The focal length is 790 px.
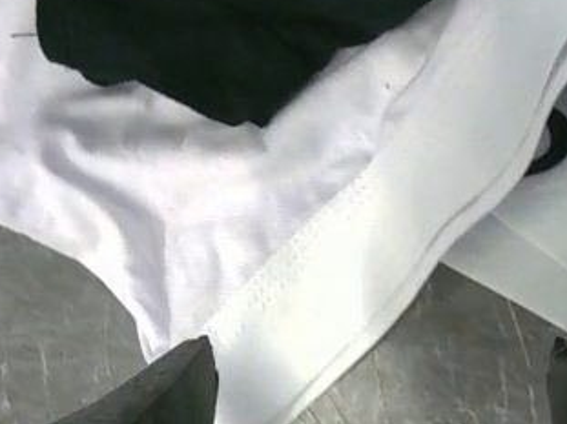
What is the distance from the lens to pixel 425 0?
170 millimetres

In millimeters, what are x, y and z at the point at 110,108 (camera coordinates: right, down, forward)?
(-45, -27, 219)

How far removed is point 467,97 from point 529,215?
38 millimetres

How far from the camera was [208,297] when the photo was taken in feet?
0.687

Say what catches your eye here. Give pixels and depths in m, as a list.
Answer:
- white underwear (403, 173): 0.174 m

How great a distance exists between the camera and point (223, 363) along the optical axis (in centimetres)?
20.5

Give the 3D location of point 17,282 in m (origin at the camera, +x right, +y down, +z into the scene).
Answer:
(-0.077, 0.021, 0.243)

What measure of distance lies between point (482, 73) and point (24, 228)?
130mm

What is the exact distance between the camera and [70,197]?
0.217 metres

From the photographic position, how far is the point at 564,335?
0.177 meters

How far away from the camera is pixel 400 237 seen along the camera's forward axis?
0.576ft

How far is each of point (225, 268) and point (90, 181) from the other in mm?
44

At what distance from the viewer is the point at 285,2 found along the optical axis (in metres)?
0.180

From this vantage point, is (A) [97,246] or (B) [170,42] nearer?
(B) [170,42]

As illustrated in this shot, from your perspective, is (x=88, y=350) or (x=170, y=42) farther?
(x=88, y=350)

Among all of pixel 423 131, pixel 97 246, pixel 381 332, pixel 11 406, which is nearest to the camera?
pixel 423 131

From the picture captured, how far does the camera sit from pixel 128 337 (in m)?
0.227
